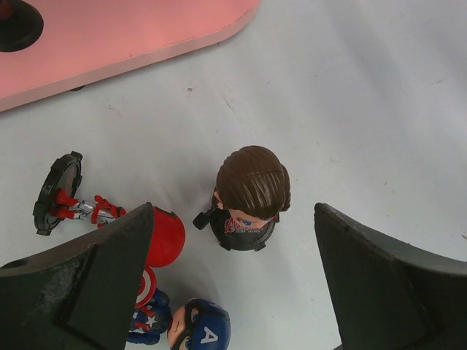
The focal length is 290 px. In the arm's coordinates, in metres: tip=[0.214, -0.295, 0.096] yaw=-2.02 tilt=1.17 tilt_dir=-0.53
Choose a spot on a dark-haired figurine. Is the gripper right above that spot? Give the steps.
Dark-haired figurine: pixel (252, 191)
Going straight down, the gripper lands at: (231, 212)
Error right in the picture: about 0.010 m
Error up in the picture: about 0.009 m
Picture right, in the arm's axes = (cos(yaw), sin(yaw)) = (cos(-2.02), sin(-2.02)) = (-0.434, -0.901)
Picture up, in the arm's axes = (-sin(yaw), cos(yaw)) = (0.901, -0.434)
Move = error right * picture right + error up * picture up = 0.010 * (-0.434, -0.901) + 0.009 * (0.901, -0.434) = (0.004, -0.013) m
New position = tip + move = (0.214, -0.295) + (0.004, -0.013) = (0.218, -0.308) m
Length of the move = sqrt(0.004^2 + (-0.013)^2) = 0.014 m
Lined up (within 0.02 m)? 0.014 < 0.02, so yes
